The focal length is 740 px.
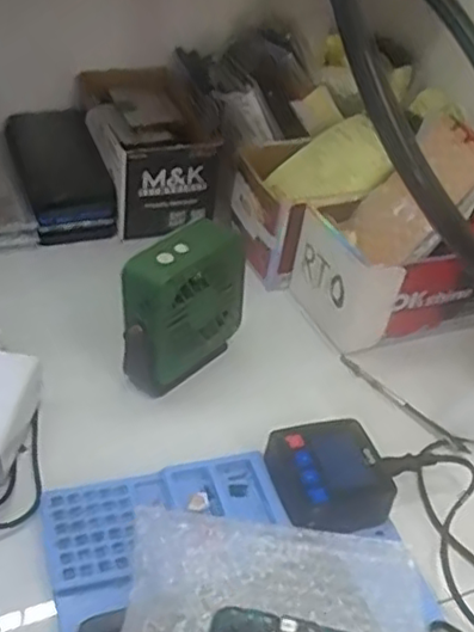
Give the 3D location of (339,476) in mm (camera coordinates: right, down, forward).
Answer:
(66, 103, 478)

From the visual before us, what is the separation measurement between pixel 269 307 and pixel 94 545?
11.07 inches

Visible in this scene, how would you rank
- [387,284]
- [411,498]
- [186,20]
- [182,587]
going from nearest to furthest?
[182,587] → [411,498] → [387,284] → [186,20]

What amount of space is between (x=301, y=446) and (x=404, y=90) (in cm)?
41.6

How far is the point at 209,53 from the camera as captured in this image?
2.810ft

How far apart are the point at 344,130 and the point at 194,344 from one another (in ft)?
0.86

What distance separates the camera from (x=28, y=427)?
51.0 cm

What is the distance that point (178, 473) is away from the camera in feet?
1.59

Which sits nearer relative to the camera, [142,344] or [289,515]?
[289,515]

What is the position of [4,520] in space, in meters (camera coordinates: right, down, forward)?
(-0.146, 0.128, 0.456)

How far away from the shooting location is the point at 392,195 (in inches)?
24.05

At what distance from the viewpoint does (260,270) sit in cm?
69.2

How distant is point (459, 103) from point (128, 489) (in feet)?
1.54

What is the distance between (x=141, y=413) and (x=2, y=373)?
0.12 meters

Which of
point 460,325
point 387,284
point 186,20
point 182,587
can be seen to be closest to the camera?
point 182,587

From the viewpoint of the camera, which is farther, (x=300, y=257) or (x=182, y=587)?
(x=300, y=257)

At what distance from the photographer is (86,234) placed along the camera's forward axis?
692 millimetres

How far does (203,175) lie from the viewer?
697mm

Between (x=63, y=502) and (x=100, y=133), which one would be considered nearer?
(x=63, y=502)

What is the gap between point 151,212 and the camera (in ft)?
2.29

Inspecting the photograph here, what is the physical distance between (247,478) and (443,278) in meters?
0.24

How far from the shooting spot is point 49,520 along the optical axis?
454 millimetres

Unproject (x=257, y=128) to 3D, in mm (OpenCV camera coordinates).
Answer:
(18, -172, 683)
